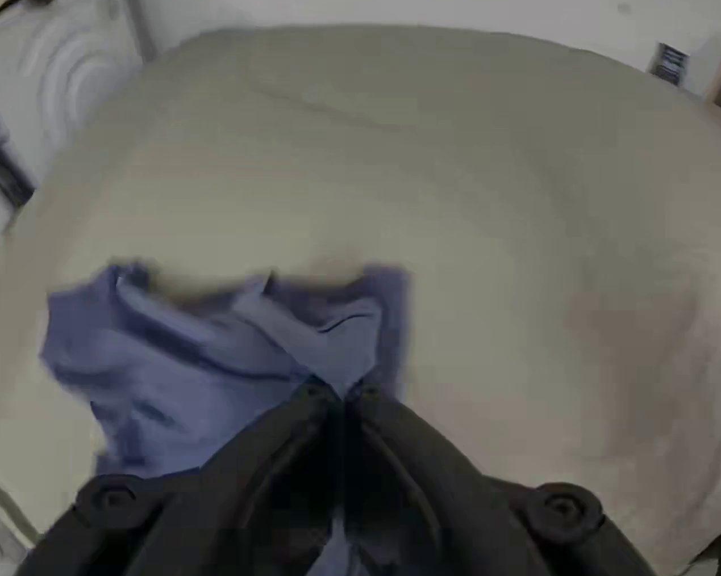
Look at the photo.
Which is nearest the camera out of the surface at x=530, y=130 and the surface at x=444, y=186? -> surface at x=444, y=186
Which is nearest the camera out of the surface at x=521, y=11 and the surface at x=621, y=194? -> surface at x=621, y=194
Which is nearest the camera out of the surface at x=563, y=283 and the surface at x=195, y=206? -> surface at x=563, y=283
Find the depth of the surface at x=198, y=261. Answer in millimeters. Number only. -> 302
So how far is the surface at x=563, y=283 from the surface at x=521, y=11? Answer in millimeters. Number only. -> 890
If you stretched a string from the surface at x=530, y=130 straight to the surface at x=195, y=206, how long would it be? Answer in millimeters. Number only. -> 484
